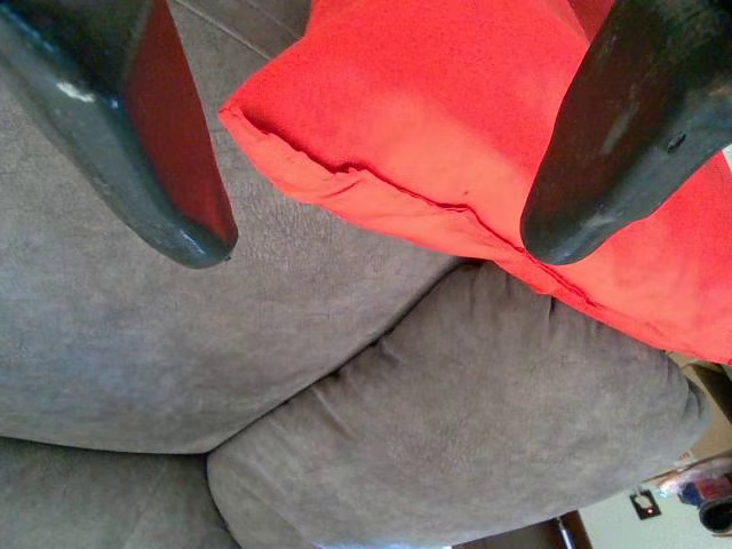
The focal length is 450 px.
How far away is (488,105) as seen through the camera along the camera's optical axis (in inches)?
7.32

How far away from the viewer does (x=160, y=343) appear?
1.207 ft

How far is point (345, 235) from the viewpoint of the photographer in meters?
0.330

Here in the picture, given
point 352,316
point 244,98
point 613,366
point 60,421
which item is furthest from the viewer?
point 60,421

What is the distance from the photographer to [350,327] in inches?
15.85

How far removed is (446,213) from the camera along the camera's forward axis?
0.635 ft

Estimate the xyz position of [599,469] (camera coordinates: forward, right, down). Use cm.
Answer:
(36.5, 18.7, 16.0)

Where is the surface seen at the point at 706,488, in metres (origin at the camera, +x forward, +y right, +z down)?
(0.910, 0.682, 0.437)

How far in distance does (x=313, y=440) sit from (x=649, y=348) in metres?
0.322

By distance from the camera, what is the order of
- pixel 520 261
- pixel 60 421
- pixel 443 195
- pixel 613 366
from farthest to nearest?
pixel 60 421
pixel 613 366
pixel 520 261
pixel 443 195

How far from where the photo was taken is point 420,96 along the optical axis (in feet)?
0.565

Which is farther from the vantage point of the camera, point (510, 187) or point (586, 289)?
point (586, 289)

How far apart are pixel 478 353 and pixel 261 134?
0.251 meters

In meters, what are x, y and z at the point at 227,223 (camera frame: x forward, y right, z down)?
(0.094, -0.030, -0.010)

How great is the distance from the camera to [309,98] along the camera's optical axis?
16.3cm

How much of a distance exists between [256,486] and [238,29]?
0.496 meters

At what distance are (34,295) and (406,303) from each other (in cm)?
27.8

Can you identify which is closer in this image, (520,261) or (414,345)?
(520,261)

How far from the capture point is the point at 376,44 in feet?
0.562

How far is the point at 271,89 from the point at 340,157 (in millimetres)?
34

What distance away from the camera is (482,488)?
395mm

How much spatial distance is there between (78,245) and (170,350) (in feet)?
0.411

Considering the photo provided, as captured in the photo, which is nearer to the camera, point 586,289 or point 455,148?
point 455,148
